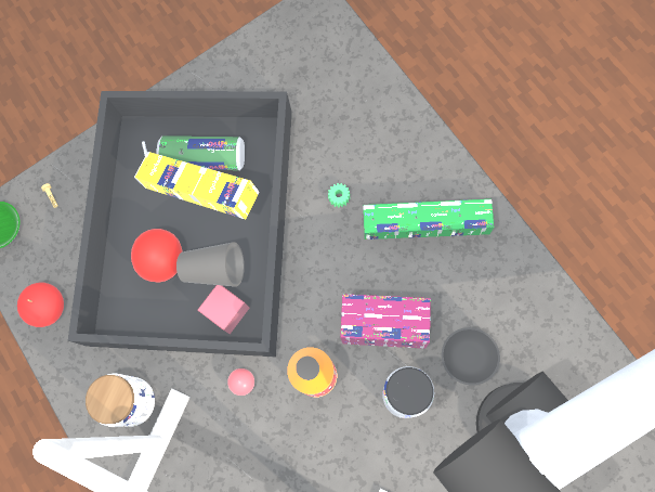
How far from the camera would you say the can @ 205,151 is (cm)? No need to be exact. about 113 cm
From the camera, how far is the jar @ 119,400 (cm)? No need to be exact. about 99 cm
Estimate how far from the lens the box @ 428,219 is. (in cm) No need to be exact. about 109 cm
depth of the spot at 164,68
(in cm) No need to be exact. about 213 cm
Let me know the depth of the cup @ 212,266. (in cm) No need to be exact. about 103 cm
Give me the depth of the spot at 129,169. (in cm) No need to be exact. about 118 cm
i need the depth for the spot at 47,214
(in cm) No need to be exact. about 118 cm
